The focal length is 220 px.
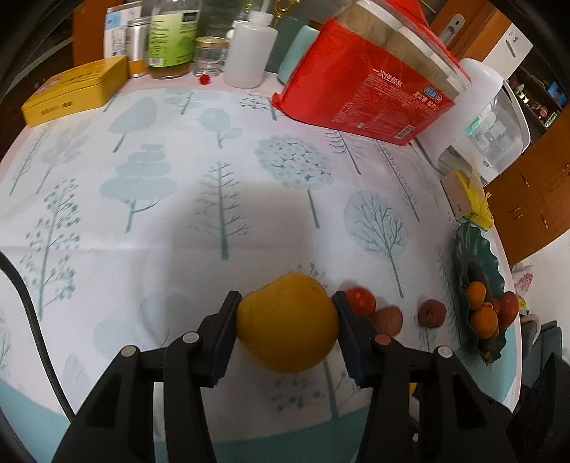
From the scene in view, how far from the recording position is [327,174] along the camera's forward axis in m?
0.230

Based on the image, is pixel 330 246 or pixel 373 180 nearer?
pixel 330 246

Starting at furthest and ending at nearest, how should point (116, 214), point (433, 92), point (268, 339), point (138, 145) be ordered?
point (433, 92) → point (138, 145) → point (116, 214) → point (268, 339)

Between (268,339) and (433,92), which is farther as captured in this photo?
(433,92)

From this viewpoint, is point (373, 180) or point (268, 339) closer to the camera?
point (268, 339)

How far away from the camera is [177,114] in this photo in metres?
0.203

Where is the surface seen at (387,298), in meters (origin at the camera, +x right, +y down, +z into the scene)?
(0.097, 0.054, 0.185)

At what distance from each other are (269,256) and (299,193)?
0.073 meters

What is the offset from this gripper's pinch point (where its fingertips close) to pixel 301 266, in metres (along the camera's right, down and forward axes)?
(0.014, -0.015, 0.040)

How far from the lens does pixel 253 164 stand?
201mm

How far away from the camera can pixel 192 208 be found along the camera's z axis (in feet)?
0.529

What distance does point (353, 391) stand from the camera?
0.137 m

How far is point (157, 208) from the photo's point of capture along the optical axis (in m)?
0.151

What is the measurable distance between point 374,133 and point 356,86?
0.116 m

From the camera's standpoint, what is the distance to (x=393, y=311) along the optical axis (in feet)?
0.483

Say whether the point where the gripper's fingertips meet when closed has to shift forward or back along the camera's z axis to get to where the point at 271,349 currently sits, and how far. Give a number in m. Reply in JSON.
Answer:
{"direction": "back", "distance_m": 0.047}

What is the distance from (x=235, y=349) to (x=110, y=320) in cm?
8.9

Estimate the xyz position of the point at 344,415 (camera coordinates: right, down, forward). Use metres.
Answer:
(0.047, 0.135, 0.125)

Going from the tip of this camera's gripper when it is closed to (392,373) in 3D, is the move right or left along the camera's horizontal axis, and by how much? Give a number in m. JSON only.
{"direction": "right", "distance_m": 0.035}

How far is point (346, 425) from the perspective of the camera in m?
0.122

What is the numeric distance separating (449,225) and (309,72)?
0.319 meters

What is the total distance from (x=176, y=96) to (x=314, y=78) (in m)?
0.178

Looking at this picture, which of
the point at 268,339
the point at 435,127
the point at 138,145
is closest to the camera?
the point at 268,339

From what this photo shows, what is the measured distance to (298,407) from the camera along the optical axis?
12.1 cm

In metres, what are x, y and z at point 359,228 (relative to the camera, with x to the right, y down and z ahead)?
(0.076, -0.013, 0.210)

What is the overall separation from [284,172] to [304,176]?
21 mm

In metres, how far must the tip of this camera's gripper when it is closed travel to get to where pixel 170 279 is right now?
0.077
